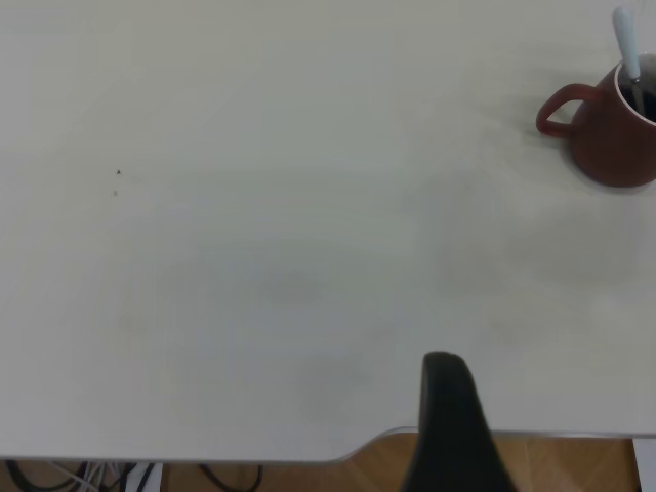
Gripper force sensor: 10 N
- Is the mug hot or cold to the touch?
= I can't tell the mug's temperature from a photo.
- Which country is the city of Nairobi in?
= Nairobi is in Kenya.
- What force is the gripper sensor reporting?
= The gripper force sensor is reporting 10 N.
- For this image, determine the depth of the red cup at (614, 142). (in cm)
= 52.1
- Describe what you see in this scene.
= A mostly empty white tabletop fills the view, with a dark red mug at the upper right that has a light-handled utensil standing in it. A blurry dark shape rises from the bottom edge. Beyond the table's near edge, a brown wood-look floor and some cables can be seen.
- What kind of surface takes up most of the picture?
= Most of the picture is a plain, pale tabletop with a few small marks on it.
- Tell me the distance from the viewpoint to the blue spoon at (625, 40). (in cm)
= 49.0
- Q: distance between the surface at (589, 180) and the blue spoon at (625, 40) in cm?
= 12.8
- Of the two, the surface at (380, 418) and the surface at (569, 121), which one is farther back?
= surface at (569, 121)
